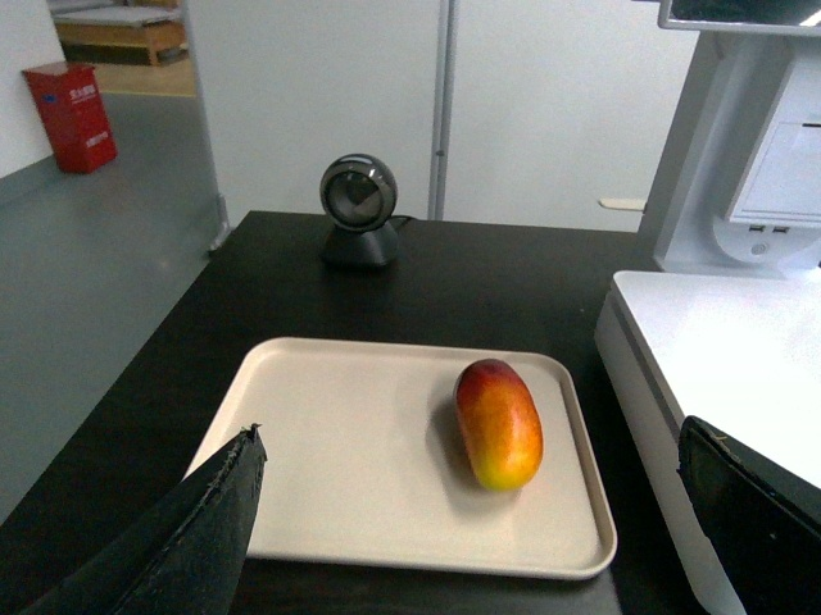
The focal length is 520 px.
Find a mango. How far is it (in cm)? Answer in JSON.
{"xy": [497, 415], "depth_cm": 37.3}
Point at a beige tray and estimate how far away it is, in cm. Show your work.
Location: (368, 483)
Edge pixels: (202, 441), (596, 469)
Span in pixels = sqrt((596 - 202)**2 + (469 - 441)**2) = 395 px
True span ~ 30.2 cm
Distance from the camera = focal length * true span / span in pixels = 520 * 30.2 / 395 = 39.8 cm
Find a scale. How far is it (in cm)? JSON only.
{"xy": [745, 159], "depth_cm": 46.8}
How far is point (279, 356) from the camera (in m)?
0.498
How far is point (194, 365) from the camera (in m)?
0.488
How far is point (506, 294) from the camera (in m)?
0.615
